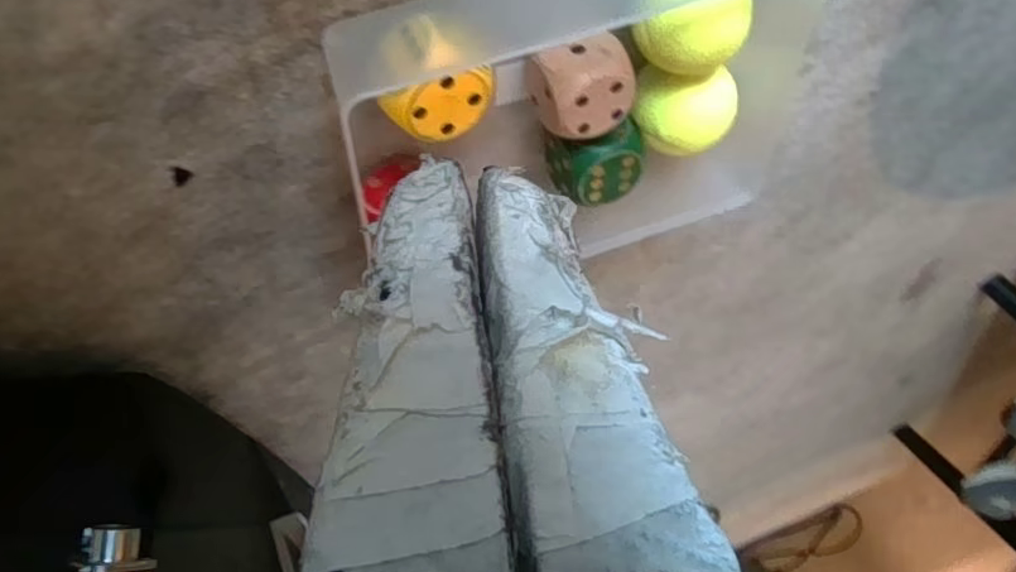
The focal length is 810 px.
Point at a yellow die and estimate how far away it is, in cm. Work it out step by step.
Location: (433, 107)
Endpoints: (395, 123), (492, 94)
Size in the image = sqrt((492 - 395)**2 + (123 - 94)**2) = 101 px
True size ~ 5.5 cm
Distance = focal length * true size / size in the image = 810 * 5.5 / 101 = 44.1 cm
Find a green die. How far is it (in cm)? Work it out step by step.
Location: (596, 168)
Endpoints: (549, 171), (644, 155)
Size in the image = sqrt((644 - 549)**2 + (171 - 155)**2) = 96 px
True size ~ 6.0 cm
Distance = focal length * true size / size in the image = 810 * 6.0 / 96 = 50.6 cm
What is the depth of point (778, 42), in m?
0.460
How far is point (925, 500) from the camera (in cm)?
170.5
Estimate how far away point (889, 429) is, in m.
1.284
